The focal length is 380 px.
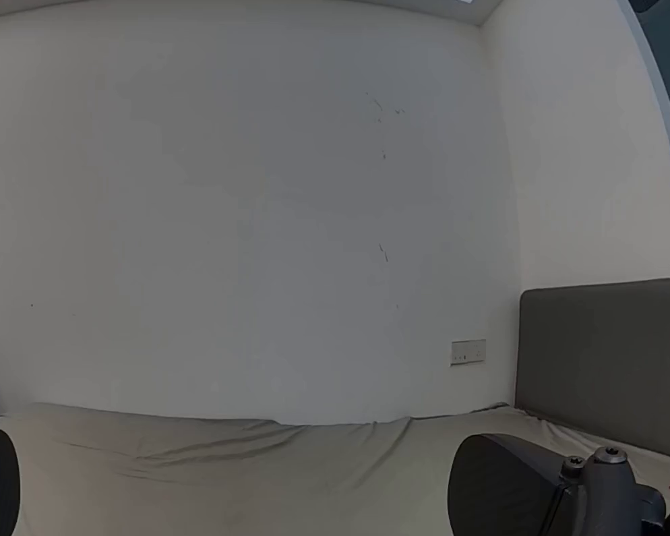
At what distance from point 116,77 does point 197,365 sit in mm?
1213

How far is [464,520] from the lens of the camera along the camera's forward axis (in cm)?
8.9

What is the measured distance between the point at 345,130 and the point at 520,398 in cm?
133.9

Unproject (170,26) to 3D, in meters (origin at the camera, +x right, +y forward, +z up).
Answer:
(-0.665, 1.336, 1.060)

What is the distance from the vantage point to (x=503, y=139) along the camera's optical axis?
5.548 feet

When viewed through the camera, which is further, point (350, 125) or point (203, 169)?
point (350, 125)

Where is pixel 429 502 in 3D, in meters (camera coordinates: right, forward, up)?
(0.249, 0.800, -0.545)

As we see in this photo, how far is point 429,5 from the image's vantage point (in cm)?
160.8

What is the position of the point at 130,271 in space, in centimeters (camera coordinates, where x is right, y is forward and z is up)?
(-72.9, 124.1, -1.9)

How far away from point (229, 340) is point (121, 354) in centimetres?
40.4

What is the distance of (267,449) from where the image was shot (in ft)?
3.571

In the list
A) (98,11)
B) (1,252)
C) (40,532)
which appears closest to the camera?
(40,532)

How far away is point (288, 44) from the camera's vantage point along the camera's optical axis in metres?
1.465

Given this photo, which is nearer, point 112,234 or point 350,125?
point 112,234

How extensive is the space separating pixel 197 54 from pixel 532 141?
149.8 centimetres

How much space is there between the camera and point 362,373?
1.435 metres

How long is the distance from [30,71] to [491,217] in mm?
2151

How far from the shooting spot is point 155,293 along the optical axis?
1.260 m

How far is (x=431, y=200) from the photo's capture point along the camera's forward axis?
155.9 centimetres

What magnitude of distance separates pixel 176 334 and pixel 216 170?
625 mm

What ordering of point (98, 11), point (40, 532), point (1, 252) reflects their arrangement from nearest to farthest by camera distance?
point (40, 532) < point (1, 252) < point (98, 11)

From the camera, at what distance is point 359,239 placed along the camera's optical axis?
1468mm
